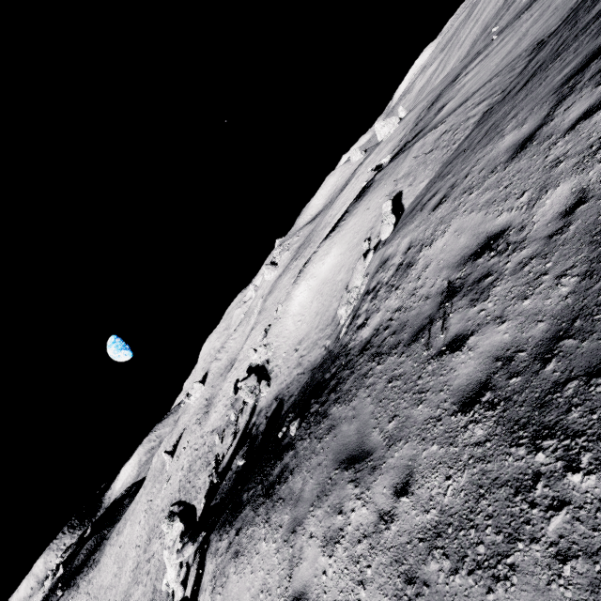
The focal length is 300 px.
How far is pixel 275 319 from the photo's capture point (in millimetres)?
22266

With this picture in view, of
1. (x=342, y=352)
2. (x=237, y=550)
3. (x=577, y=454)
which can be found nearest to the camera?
(x=577, y=454)

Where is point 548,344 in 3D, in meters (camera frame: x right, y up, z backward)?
(2.45, -0.43, -2.96)

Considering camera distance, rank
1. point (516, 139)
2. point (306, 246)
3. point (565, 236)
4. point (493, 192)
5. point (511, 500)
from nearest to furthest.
point (511, 500) < point (565, 236) < point (493, 192) < point (516, 139) < point (306, 246)

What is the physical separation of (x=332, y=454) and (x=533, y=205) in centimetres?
525

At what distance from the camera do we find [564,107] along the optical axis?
5.25m

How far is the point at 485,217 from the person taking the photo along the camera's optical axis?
5418 mm

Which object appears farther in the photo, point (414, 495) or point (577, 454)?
point (414, 495)

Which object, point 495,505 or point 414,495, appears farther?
point 414,495

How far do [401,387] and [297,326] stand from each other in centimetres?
1470

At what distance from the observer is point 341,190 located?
4053cm

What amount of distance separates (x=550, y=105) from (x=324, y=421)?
7.81 meters

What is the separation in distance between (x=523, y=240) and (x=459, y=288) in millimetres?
1147

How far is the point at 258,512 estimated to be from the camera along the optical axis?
6.95 meters

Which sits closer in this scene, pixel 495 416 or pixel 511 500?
pixel 511 500

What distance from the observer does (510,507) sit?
235 cm

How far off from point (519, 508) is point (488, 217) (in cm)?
465

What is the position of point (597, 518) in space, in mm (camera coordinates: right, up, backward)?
(1792, -1316, -1812)

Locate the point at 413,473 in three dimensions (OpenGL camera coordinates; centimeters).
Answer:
(133, -203, -353)

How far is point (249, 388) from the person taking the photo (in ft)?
61.9

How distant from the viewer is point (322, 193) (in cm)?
7031

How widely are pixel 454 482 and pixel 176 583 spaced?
10085 mm

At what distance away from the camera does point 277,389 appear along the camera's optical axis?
1652 cm
